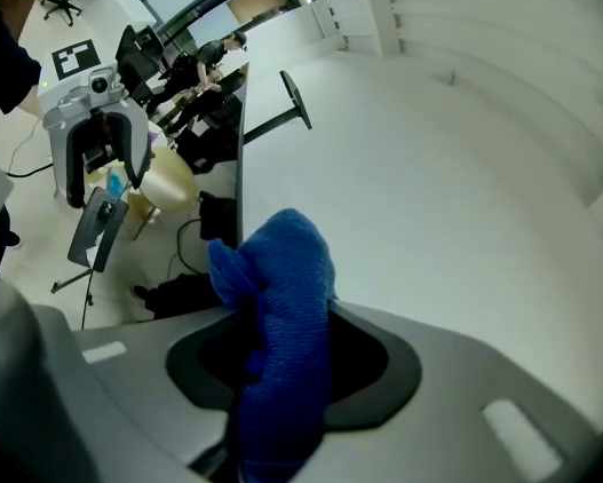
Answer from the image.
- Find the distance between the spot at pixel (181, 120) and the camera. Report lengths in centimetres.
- About 145.8 cm from the camera.
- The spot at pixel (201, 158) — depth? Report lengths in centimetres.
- Depth: 152.2 cm.
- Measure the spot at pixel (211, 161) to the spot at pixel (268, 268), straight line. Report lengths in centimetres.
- They're about 197.8 cm apart.
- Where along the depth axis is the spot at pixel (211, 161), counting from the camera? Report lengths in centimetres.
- I'd estimate 159.7 cm.
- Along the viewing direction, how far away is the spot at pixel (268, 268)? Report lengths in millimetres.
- 94 mm or so.
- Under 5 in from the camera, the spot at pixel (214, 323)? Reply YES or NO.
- YES
